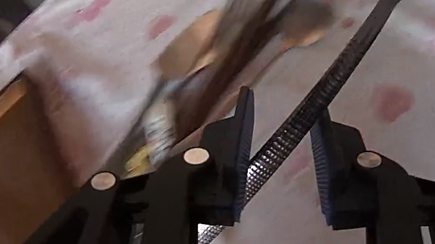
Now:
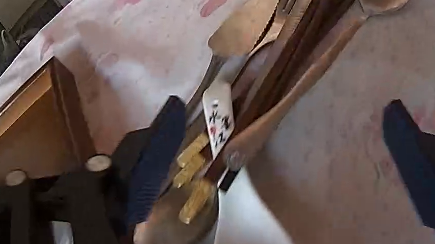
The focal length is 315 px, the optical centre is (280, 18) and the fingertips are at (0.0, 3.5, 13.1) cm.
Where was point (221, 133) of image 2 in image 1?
[162, 144]
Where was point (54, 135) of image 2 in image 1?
[25, 142]
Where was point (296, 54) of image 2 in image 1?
[224, 79]
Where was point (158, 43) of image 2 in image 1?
[112, 60]
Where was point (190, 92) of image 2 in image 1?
[137, 108]
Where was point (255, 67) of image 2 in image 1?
[191, 88]
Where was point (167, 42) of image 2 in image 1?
[119, 60]
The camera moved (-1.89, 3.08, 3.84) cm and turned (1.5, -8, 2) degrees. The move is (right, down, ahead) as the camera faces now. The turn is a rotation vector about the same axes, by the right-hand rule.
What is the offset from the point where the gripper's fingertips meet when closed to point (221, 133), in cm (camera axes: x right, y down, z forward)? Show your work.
Match in image 1: (162, 144)
Lens distortion: too large to triangulate
Estimated depth: about 15.8 cm
Right of the camera: about -3.2 cm
Down from the camera: about 6.1 cm
From the fingertips = (right, down, depth) - fingertips = (-3.2, 6.1, 15.8) - (0.0, 3.5, 13.1) = (-3.2, 2.6, 2.7) cm
Would the fingertips close on that exact spot? no
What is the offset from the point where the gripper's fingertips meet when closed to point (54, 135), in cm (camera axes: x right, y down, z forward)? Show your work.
Match in image 1: (25, 142)
Lens distortion: too large to triangulate
Estimated depth: about 18.3 cm
Right of the camera: about -17.5 cm
Down from the camera: about 9.0 cm
From the fingertips = (right, down, depth) - fingertips = (-17.5, 9.0, 18.3) - (0.0, 3.5, 13.1) = (-17.5, 5.5, 5.2) cm
Would the fingertips close on that exact spot? no
